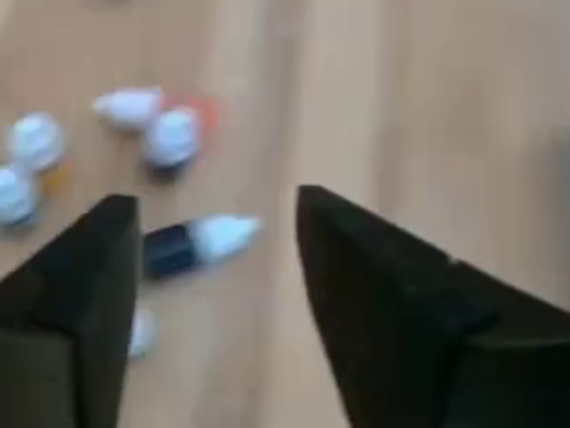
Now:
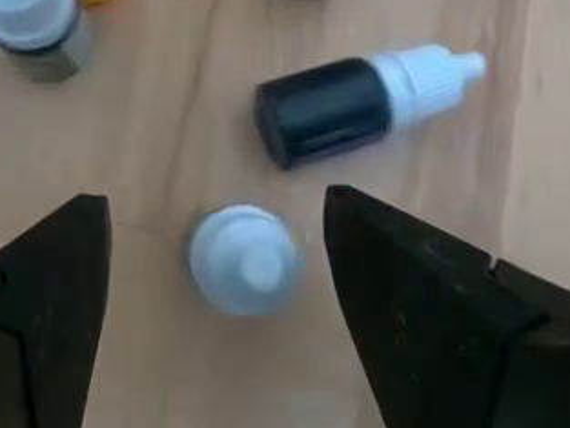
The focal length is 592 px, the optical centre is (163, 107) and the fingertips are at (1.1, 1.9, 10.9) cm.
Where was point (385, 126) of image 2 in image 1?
[200, 261]
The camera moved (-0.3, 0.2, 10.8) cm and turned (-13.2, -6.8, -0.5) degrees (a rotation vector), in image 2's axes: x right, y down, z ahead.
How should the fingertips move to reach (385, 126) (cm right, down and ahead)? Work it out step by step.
Same point in image 1: (200, 261)
Lens distortion: small
Corrected for the turn = (200, 261) rotated by (13.2, 6.8, 0.5) degrees = (269, 123)
Parallax in x = 269 - 385 = -116 px
Pixels from centre = 269 - 163 = 106 px
Depth = (focal length · move right - pixels from centre · move ahead) / parallax = (592 · (-0.3) - 106 · 10.8) / (-116) = (-177.6 - 1144.8) / (-116) = -1322.4 / (-116) = 11.4 cm
Right of the camera = (x - centre x) · depth / focal length = (385 - 163) · 11.4 / 592 = 4.3 cm
Down from the camera = (y - centre y) · depth / focal length = (126 - 107) · 11.4 / 592 = 0.4 cm
From the fingertips = (right, down, depth) - fingertips = (4.3, 0.4, 11.4) - (1.1, 1.9, 10.9) = (3.2, -1.5, 0.5) cm
Between the fingers? maybe
